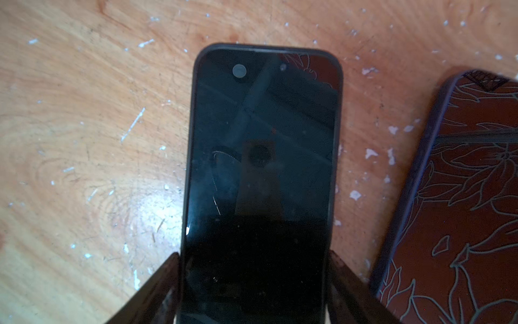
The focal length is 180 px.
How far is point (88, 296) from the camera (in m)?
0.105
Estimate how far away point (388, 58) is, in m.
0.099
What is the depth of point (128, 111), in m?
0.103
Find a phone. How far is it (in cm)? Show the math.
Location: (267, 99)
Endpoints: (186, 182), (334, 192)
Apparent size = √((334 - 186)² + (192 - 182)²) = 148 px
True size ≈ 7.4 cm
Depth = focal length · true size / apparent size = 180 · 7.4 / 148 = 9.0 cm
